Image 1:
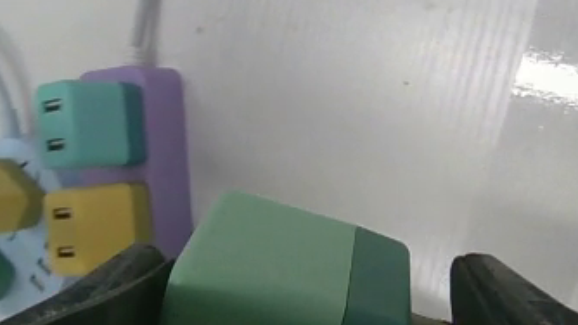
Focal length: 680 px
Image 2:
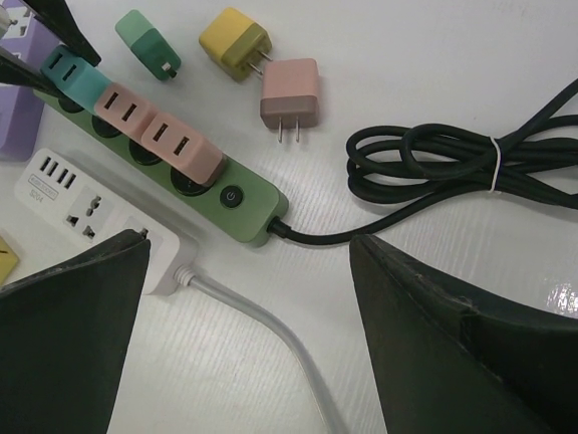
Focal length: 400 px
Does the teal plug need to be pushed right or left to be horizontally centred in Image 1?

right

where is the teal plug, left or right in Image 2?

left

